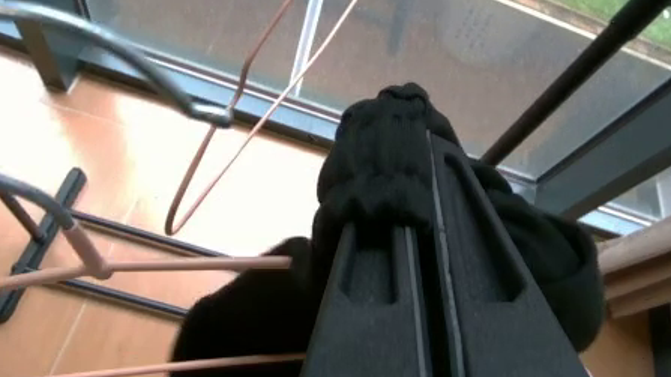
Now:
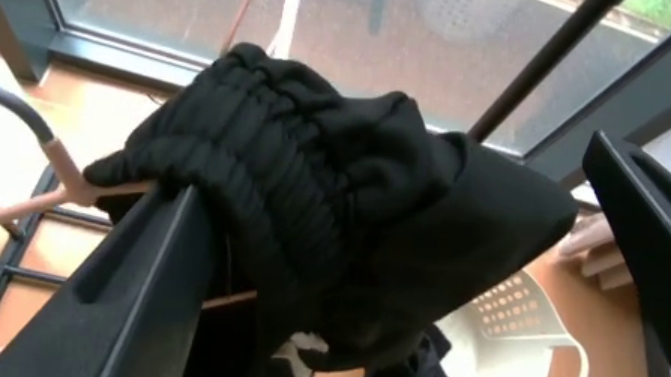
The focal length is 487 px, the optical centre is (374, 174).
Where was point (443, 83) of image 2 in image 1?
[459, 104]
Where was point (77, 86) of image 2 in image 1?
[103, 95]
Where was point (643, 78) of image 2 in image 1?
[658, 107]
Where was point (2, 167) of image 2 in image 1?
[27, 171]
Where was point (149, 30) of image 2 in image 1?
[174, 44]
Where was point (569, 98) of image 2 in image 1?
[584, 123]
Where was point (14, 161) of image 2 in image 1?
[39, 166]
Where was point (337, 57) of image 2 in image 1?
[355, 76]
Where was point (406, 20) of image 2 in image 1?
[424, 42]
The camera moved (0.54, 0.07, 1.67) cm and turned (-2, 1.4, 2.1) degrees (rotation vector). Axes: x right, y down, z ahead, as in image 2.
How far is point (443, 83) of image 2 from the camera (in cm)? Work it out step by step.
Match in image 1: (459, 104)
Lens distortion: small
Without the rotation = (459, 104) rotated by (2, -1.4, -2.1) degrees = (444, 84)
Parallax in x = 444 - 443 = 1 px, too small to triangulate
Estimated depth ~ 151.4 cm
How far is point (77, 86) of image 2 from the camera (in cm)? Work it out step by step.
Match in image 1: (103, 95)
Lens distortion: small
Without the rotation = (103, 95) rotated by (2, -1.4, -2.1) degrees = (82, 87)
Parallax in x = 82 - 77 = 5 px, too small to triangulate
Estimated depth ~ 136.1 cm
